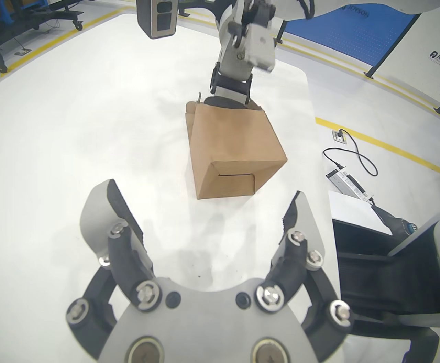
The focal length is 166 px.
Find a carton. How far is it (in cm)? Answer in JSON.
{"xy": [233, 144], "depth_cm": 16.1}
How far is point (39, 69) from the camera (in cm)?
27.3
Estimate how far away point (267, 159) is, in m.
0.158
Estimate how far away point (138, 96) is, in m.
0.283
